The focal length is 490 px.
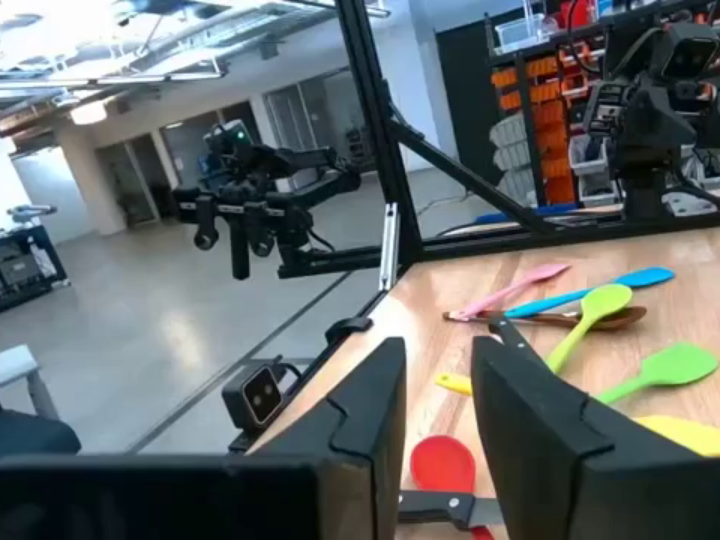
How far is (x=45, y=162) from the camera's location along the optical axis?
5523mm

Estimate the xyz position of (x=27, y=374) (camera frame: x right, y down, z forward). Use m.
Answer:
(-0.891, 0.280, 1.345)

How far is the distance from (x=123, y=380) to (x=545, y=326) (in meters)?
2.942

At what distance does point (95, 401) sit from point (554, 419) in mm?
3144

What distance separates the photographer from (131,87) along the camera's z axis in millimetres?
5525

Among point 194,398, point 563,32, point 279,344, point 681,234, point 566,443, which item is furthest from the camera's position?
point 279,344

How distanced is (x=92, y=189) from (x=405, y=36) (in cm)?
401.7

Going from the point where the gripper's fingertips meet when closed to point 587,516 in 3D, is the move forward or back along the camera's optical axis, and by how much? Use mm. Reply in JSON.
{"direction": "back", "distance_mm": 54}

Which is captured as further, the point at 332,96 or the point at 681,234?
the point at 332,96

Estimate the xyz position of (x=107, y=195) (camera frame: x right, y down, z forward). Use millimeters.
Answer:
(-3006, -886, 5946)

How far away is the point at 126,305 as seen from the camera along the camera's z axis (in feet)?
14.862

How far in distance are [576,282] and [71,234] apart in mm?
6404

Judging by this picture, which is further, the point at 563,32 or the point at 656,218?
the point at 563,32

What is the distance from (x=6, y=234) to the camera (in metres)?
5.306

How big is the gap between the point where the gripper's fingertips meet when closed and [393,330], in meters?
0.488

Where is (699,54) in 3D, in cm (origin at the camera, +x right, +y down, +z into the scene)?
(35.0, -22.2, 47.5)

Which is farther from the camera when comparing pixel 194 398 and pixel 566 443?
pixel 194 398

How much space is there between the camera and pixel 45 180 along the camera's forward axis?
5.547 metres

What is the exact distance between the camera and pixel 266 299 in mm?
3687

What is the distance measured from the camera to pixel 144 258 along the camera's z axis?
17.688 feet

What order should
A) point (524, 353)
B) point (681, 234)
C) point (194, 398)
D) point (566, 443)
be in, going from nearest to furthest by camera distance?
point (566, 443) < point (524, 353) < point (681, 234) < point (194, 398)

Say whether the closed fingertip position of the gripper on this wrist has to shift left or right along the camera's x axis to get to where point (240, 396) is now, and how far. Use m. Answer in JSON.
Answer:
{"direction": "left", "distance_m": 0.124}

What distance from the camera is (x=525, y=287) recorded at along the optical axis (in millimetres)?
604

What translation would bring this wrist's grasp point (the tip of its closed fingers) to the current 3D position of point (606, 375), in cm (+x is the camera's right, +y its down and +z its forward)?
(18.8, 6.9, 28.1)

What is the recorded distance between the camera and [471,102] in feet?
13.597

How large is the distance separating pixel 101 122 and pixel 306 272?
5.766 meters

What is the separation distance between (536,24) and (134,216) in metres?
5.200
